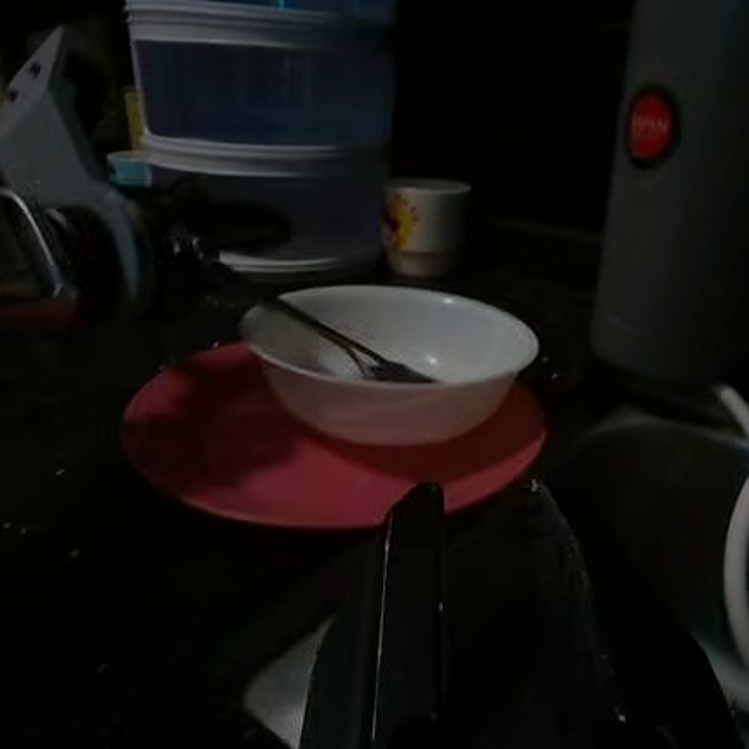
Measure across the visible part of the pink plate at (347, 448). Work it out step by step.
Actual span ≈ 20.0 cm
Edge pixels: (124, 416), (520, 473)
Apparent span = √((520 − 124)² + (473 − 416)²) = 400 px
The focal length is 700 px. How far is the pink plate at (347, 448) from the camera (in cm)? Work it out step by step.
Distance from the camera = focal length × actual span ÷ apparent span = 700 × 20.0 ÷ 400 = 35.0 cm
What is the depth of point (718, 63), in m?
0.38
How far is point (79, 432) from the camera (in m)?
0.37
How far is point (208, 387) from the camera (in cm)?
39.6
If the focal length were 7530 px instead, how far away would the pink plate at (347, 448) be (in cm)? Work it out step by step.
Distance from the camera = focal length × actual span ÷ apparent span = 7530 × 20.0 ÷ 400 = 376.5 cm
